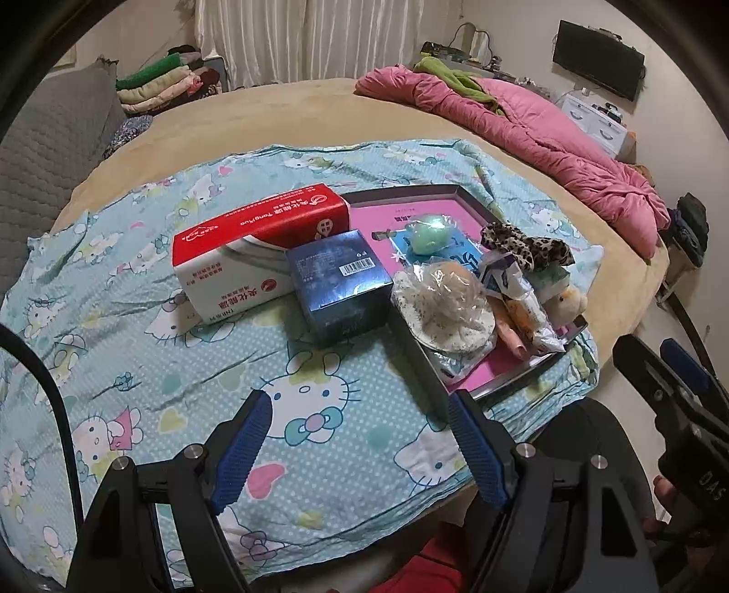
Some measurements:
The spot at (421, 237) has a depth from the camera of 0.315 meters.
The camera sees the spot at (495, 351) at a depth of 0.262 meters.
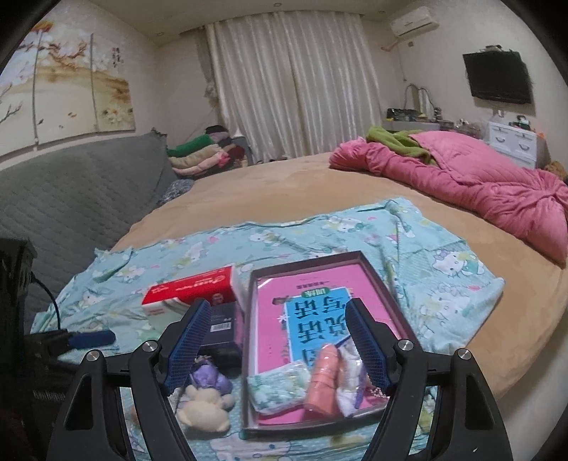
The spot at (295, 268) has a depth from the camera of 0.432 meters.
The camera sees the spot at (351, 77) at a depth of 2.296 meters.
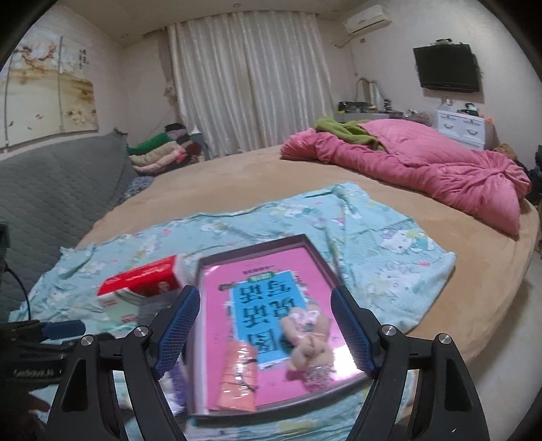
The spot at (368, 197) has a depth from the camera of 0.550 meters.
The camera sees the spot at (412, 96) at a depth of 1.624 meters.
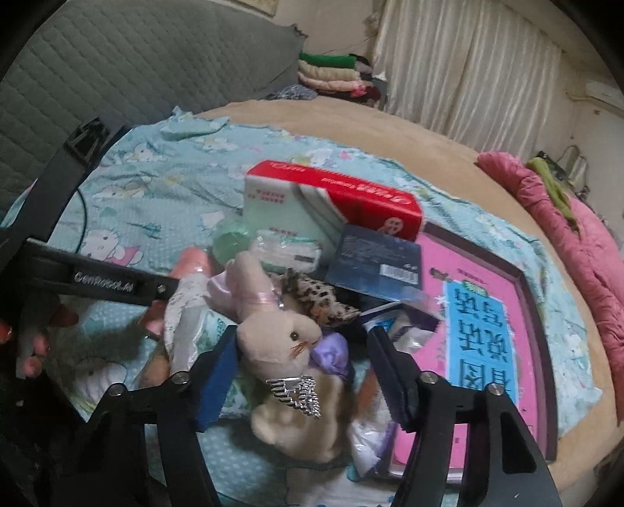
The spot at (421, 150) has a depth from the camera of 0.751 meters.
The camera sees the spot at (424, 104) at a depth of 1.963 meters.
